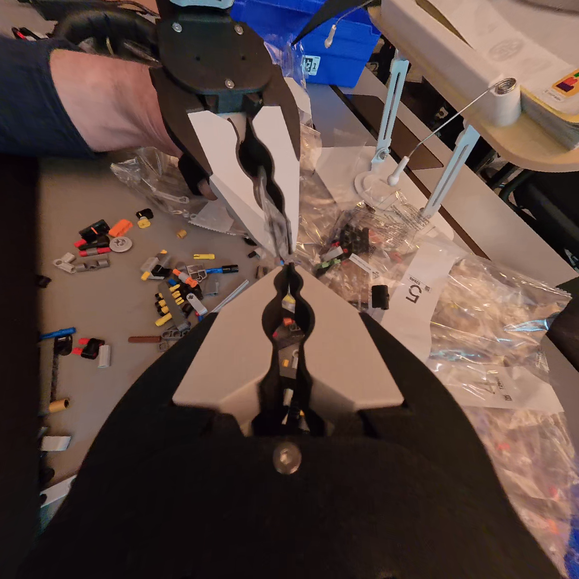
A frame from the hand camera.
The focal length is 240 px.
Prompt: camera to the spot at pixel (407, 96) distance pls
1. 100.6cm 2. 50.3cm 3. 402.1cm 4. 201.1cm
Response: 4

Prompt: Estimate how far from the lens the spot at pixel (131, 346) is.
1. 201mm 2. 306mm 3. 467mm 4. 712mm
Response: 1

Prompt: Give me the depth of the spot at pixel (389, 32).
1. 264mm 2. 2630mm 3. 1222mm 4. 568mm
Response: 1

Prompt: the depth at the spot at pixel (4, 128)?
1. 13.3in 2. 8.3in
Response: 2

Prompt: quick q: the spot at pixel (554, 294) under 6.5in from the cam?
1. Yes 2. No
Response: 2

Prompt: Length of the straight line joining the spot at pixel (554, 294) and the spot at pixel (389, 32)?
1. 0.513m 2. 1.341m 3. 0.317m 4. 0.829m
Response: 3

